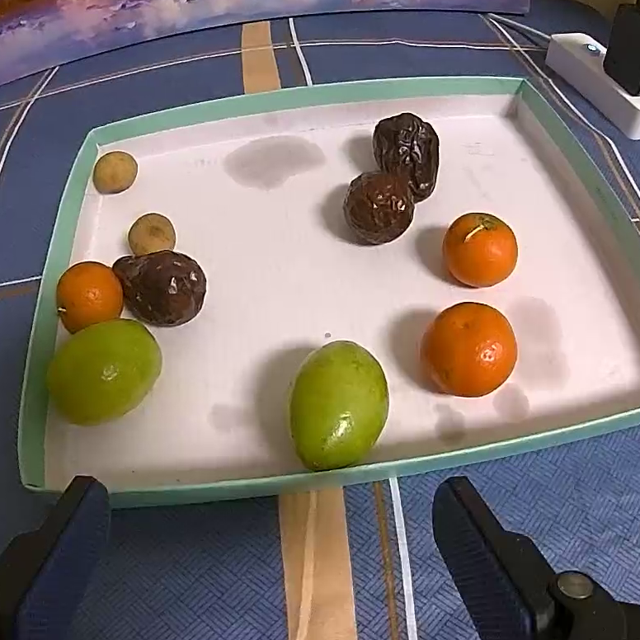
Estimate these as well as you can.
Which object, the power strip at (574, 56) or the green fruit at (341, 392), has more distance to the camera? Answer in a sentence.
Of the pair the power strip at (574, 56) and the green fruit at (341, 392), the one farther out is the power strip.
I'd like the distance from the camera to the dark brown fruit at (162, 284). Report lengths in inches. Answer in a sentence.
The estimated depth of the dark brown fruit at (162, 284) from the camera is 8.4 in.
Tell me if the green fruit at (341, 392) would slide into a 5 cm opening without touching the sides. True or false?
true
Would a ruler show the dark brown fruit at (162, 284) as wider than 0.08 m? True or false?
false
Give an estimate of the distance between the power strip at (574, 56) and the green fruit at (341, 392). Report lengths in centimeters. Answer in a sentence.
Between the power strip at (574, 56) and the green fruit at (341, 392), the distance is 35.8 cm.
